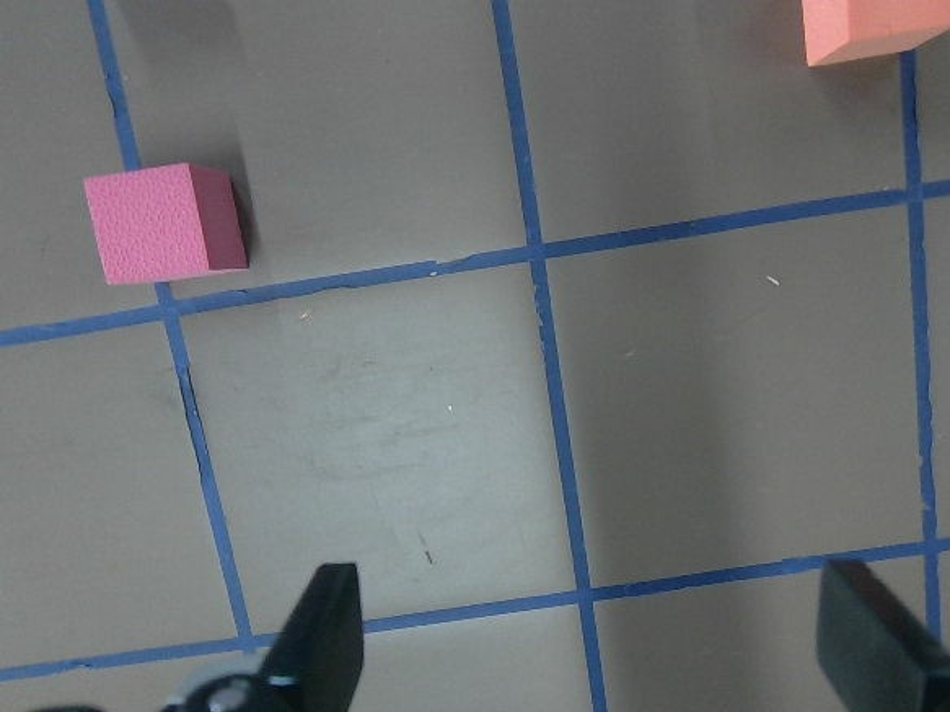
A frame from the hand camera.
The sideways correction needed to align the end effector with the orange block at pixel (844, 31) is 14.4 cm to the right.
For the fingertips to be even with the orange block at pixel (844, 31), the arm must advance 28.2 cm.
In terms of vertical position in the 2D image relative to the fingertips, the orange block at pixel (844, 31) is further up.
